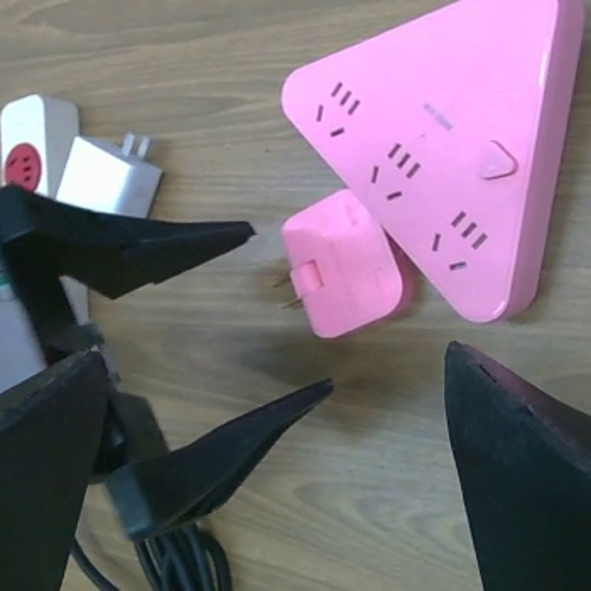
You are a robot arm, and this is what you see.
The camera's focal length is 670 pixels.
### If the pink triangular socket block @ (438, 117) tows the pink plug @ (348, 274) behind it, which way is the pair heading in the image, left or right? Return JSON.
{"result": "right"}

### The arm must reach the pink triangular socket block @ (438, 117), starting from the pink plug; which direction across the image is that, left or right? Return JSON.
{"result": "right"}

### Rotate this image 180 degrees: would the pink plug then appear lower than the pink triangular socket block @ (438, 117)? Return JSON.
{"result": "no"}

